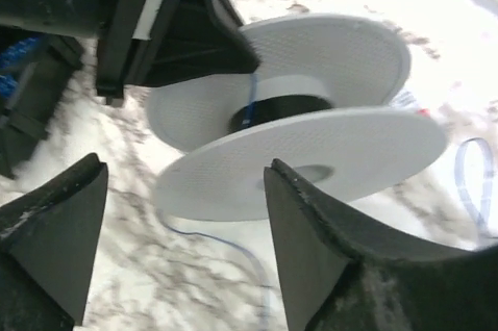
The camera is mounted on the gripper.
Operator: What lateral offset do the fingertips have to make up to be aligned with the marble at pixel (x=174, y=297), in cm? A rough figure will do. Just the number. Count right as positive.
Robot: -2
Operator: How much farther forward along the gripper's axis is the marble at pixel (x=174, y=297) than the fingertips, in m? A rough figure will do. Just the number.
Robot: 0.03
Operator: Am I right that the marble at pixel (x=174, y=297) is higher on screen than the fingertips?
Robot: no
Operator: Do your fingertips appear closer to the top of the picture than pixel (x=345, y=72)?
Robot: no
